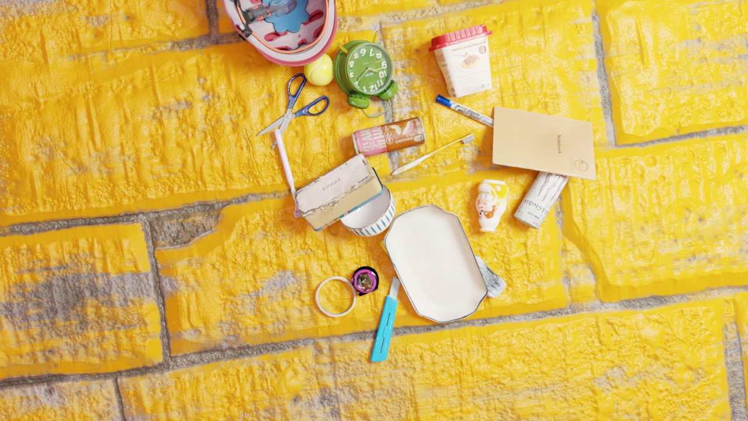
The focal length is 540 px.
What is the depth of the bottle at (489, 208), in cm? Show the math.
Edge pixels: (493, 179), (488, 231)
Real size across the line of sight ~ 10.8 cm
Size in the image = sqrt((493 - 488)**2 + (231 - 179)**2) = 52 px
Distance from the camera = focal length * real size / size in the image = 540 * 10.8 / 52 = 112.2 cm
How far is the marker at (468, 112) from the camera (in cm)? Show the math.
Edge pixels: (436, 97), (493, 123)
Real size across the line of sight ~ 13.1 cm
Size in the image = sqrt((493 - 436)**2 + (123 - 97)**2) = 63 px
Distance from the camera = focal length * real size / size in the image = 540 * 13.1 / 63 = 112.3 cm
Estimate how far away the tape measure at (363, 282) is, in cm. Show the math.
Edge pixels: (363, 266), (363, 295)
Real size across the line of sight ~ 6.0 cm
Size in the image = 295 - 266 = 29 px
Distance from the camera = focal length * real size / size in the image = 540 * 6.0 / 29 = 111.7 cm
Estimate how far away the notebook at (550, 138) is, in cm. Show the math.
Edge pixels: (493, 134), (594, 151)
Real size across the line of sight ~ 20.8 cm
Size in the image = sqrt((594 - 493)**2 + (151 - 134)**2) = 102 px
Distance from the camera = focal length * real size / size in the image = 540 * 20.8 / 102 = 110.1 cm
